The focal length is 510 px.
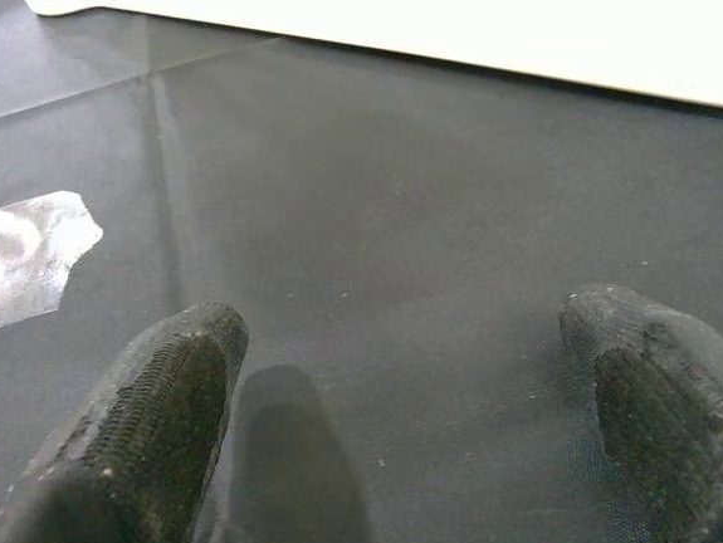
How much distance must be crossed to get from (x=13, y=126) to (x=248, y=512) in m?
0.202

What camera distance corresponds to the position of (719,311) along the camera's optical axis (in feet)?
0.378

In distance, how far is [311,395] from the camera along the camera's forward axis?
11.9 centimetres

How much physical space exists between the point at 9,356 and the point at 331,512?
0.101m

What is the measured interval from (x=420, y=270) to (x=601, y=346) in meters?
0.059

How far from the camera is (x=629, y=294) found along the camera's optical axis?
0.089 m

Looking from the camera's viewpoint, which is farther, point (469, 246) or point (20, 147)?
point (20, 147)

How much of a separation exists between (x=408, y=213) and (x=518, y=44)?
0.068m

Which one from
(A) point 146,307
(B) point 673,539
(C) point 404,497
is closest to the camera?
(B) point 673,539

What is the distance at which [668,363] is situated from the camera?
6.9 cm

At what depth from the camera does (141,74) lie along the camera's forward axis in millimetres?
228

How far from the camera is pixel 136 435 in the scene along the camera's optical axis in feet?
0.207

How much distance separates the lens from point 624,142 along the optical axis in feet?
0.500

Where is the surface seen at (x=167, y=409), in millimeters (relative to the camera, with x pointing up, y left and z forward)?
(-18, 25, 68)

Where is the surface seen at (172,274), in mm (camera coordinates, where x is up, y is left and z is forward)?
(-1, 55, 152)

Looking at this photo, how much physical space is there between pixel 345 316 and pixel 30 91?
0.663 feet

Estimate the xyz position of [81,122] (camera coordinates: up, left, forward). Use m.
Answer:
(0.062, 0.116, 0.212)

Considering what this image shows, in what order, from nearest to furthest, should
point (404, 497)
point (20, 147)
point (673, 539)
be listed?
point (673, 539), point (404, 497), point (20, 147)

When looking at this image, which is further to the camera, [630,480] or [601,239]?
[601,239]

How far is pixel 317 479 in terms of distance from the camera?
0.106 metres

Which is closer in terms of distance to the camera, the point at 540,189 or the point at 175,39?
the point at 540,189

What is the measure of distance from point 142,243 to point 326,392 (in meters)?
0.082

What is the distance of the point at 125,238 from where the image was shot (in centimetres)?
16.4
